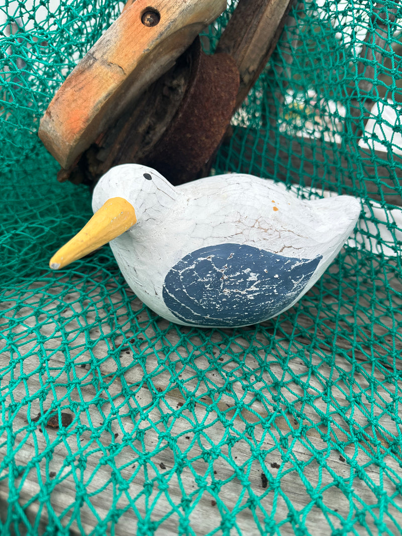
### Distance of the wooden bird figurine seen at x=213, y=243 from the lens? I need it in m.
0.292

